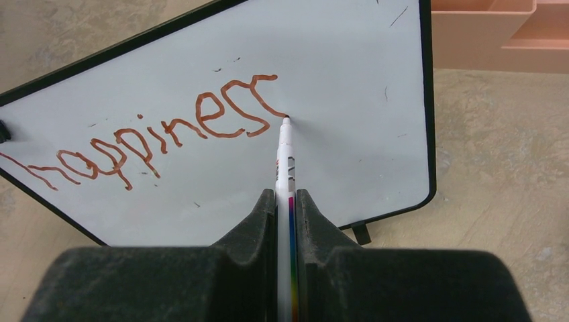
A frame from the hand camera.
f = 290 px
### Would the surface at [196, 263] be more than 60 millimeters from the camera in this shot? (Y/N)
N

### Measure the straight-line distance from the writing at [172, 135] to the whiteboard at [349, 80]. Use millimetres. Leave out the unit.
120

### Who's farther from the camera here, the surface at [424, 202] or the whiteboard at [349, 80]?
surface at [424, 202]

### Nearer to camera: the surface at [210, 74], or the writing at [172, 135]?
surface at [210, 74]

